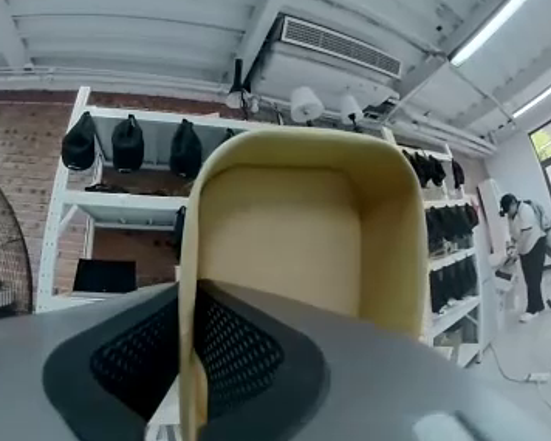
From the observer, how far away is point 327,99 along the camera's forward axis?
2060 mm

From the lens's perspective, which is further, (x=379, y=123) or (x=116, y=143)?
(x=379, y=123)

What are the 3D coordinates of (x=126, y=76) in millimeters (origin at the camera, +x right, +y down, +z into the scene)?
(-1091, -1092, 1304)

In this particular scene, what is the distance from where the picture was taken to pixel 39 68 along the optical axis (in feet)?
3.143

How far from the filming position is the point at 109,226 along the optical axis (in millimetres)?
1225

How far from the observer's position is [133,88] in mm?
1414

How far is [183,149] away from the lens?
0.838 m

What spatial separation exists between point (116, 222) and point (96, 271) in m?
0.414

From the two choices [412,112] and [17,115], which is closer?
[17,115]

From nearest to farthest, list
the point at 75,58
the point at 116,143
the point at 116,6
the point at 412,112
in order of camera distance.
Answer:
the point at 116,143
the point at 116,6
the point at 75,58
the point at 412,112

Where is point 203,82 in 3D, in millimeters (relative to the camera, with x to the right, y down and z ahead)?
(-530, -1105, 1605)

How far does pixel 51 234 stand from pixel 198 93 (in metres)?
1.562

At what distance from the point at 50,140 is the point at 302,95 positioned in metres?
1.831

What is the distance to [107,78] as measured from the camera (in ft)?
4.041

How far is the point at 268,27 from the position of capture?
1.304 meters

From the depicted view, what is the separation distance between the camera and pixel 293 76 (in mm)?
1697

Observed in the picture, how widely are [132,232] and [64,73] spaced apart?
140.6 cm

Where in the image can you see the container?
[325,222]
